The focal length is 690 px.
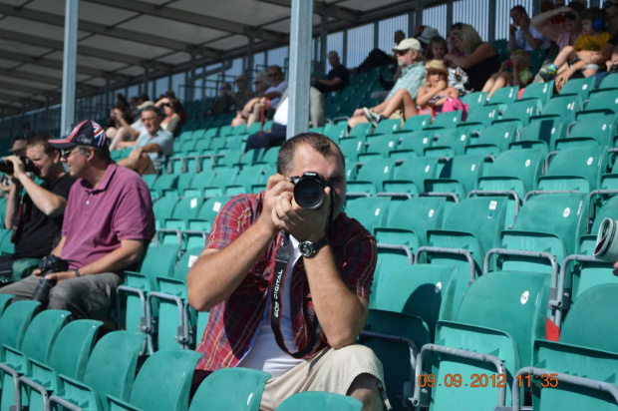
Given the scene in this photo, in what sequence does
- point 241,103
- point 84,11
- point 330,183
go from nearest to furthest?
point 330,183, point 241,103, point 84,11

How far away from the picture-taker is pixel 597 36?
6.86 meters

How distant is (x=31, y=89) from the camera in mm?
24703

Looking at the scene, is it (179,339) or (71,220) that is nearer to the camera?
(179,339)

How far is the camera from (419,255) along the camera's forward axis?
3449 mm

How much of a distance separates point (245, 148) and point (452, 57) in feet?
9.03

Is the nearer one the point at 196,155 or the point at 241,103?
the point at 196,155

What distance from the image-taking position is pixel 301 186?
1803 mm

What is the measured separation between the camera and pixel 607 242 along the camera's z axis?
1914mm

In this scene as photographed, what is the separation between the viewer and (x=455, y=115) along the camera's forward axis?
266 inches

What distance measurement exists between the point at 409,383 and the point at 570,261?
110 cm

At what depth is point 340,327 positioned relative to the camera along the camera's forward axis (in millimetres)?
1903

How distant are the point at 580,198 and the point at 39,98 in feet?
86.6

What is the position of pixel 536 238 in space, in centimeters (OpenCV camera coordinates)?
(106, 16, 322)

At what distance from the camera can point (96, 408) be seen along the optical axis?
2.08m

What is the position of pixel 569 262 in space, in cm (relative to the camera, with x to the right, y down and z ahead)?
(111, 24, 295)

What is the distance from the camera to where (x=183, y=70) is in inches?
811

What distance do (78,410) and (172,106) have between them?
7814 millimetres

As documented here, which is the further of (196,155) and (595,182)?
(196,155)

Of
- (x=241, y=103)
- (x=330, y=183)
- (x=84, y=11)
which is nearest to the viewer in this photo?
(x=330, y=183)

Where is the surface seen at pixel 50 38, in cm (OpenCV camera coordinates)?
(-670, -432, 1788)

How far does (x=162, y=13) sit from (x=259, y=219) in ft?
45.8

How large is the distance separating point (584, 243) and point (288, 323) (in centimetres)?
168
